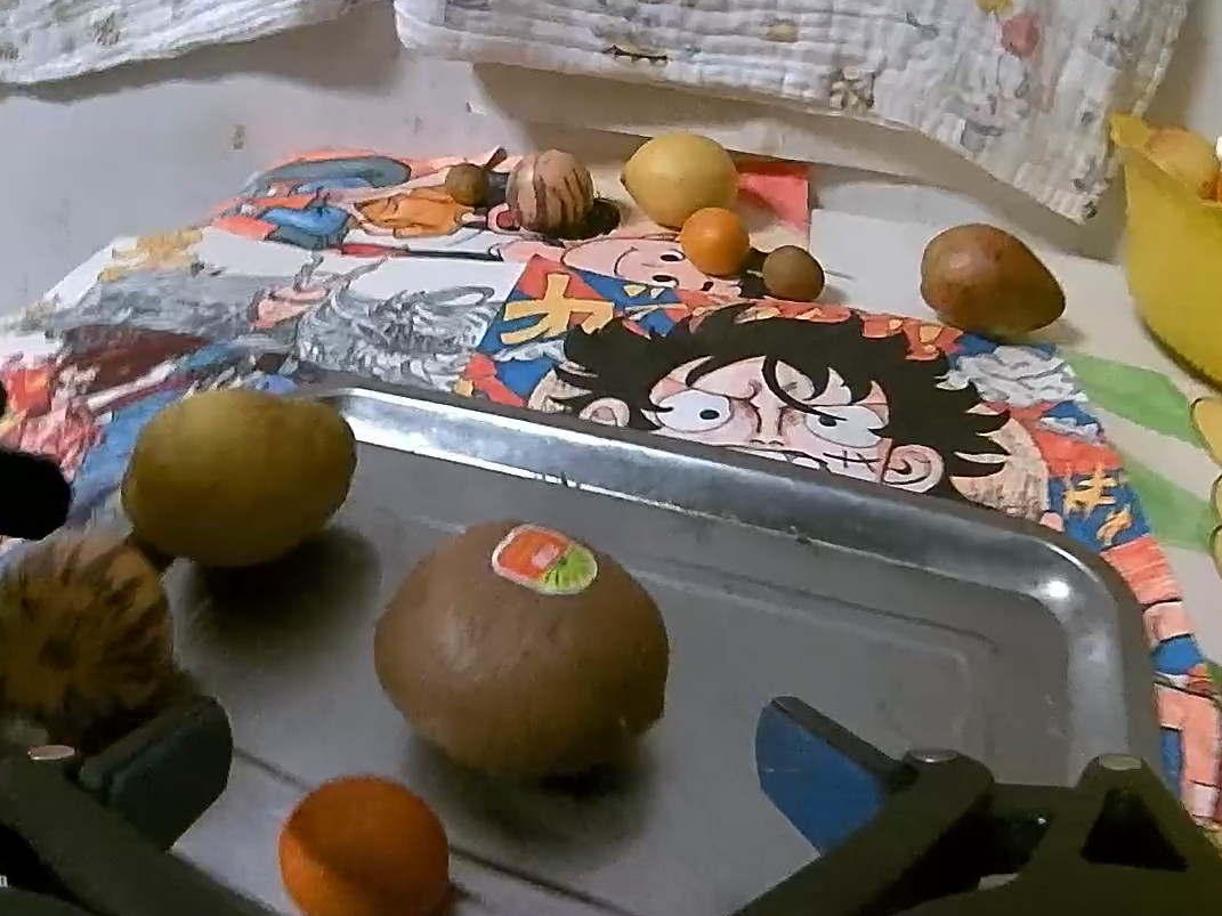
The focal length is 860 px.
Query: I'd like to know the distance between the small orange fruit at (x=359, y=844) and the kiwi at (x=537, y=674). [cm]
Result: 4.8 cm.
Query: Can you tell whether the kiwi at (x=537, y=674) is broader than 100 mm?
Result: No.
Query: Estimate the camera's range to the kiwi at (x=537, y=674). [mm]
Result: 166 mm.
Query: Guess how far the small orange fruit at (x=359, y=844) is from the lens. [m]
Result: 0.150 m.
